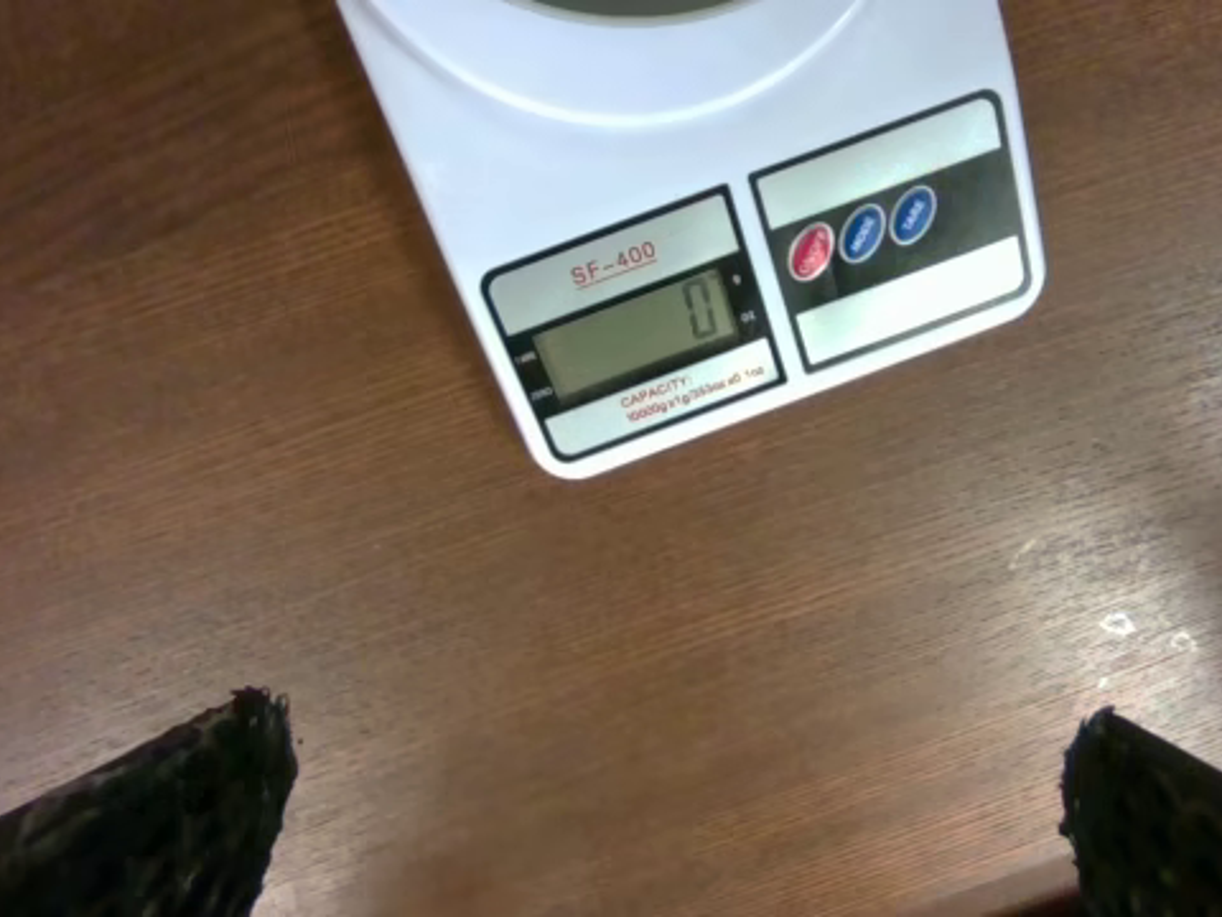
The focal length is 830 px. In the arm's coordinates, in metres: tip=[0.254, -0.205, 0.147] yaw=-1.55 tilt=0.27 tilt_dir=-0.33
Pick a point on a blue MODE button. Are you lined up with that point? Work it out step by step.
Blue MODE button: pixel (915, 207)
Going straight down, the gripper lands at: (642, 464)
Gap right in the image ~ 0.073 m
Gap up in the image ~ 0.075 m
Image right, in the arm's axes = (cos(yaw), sin(yaw)) = (cos(-1.55), sin(-1.55)) = (0.021, -1.000)
Image up, in the arm's axes = (-sin(yaw), cos(yaw)) = (1.000, 0.021)
Move = gap right * image right + gap up * image up = 0.073 * (0.021, -1.000) + 0.075 * (1.000, 0.021) = (0.077, -0.071) m
New position = tip + move = (0.254, -0.205) + (0.077, -0.071) = (0.331, -0.276) m
Distance to move = sqrt(0.077**2 + (-0.071)**2) = 0.105 m
Lined up (within 0.02 m)? 0.105 >= 0.02, so no
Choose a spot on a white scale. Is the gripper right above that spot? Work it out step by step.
White scale: pixel (724, 177)
Going straight down, the gripper lands at: (642, 464)
Gap right in the image ~ 0.021 m
Gap up in the image ~ 0.081 m
Image right, in the arm's axes = (cos(yaw), sin(yaw)) = (cos(-1.55), sin(-1.55)) = (0.021, -1.000)
Image up, in the arm's axes = (-sin(yaw), cos(yaw)) = (1.000, 0.021)
Move = gap right * image right + gap up * image up = 0.021 * (0.021, -1.000) + 0.081 * (1.000, 0.021) = (0.081, -0.019) m
New position = tip + move = (0.254, -0.205) + (0.081, -0.019) = (0.335, -0.224) m
Distance to move = sqrt(0.081**2 + (-0.019)**2) = 0.083 m
Lined up (within 0.02 m)? 0.083 >= 0.02, so no
